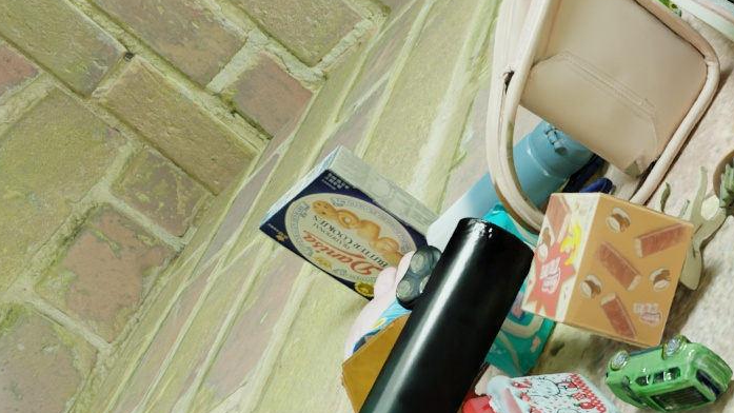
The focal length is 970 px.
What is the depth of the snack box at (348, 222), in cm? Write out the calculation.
Opposite edges: (292, 187), (397, 264)
Actual size parallel to the image plane ≈ 15.9 cm
Size in pixels = sqrt((397 - 292)^2 + (264 - 187)^2) = 130 px
Distance = focal length * actual size / size in pixels = 970 * 15.9 / 130 = 118.6 cm
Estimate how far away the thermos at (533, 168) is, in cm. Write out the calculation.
Opposite edges: (441, 249), (564, 134)
Actual size parallel to the image plane ≈ 17.5 cm
Size in pixels = sqrt((564 - 441)^2 + (249 - 134)^2) = 168 px
Distance = focal length * actual size / size in pixels = 970 * 17.5 / 168 = 101.0 cm
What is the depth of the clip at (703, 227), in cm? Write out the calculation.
Opposite edges: (663, 183), (697, 288)
Actual size parallel to the image plane ≈ 8.1 cm
Size in pixels = sqrt((697 - 663)^2 + (288 - 183)^2) = 110 px
Distance = focal length * actual size / size in pixels = 970 * 8.1 / 110 = 71.4 cm
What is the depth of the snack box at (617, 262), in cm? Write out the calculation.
Opposite edges: (536, 244), (677, 287)
Actual size parallel to the image plane ≈ 10.7 cm
Size in pixels = sqrt((677 - 536)^2 + (287 - 244)^2) = 147 px
Distance = focal length * actual size / size in pixels = 970 * 10.7 / 147 = 70.6 cm
